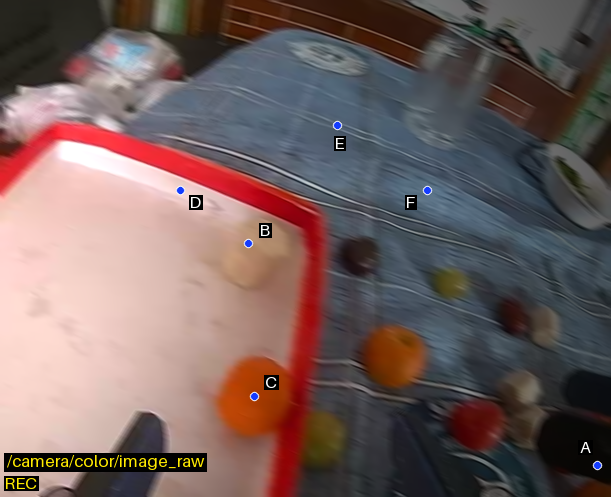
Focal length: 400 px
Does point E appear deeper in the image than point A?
yep
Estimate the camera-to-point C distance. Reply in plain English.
Its depth is about 158 millimeters.
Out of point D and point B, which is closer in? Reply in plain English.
Point B.
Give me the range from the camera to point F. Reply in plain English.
I'd estimate 353 millimeters.
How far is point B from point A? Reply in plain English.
Close to 186 millimeters.
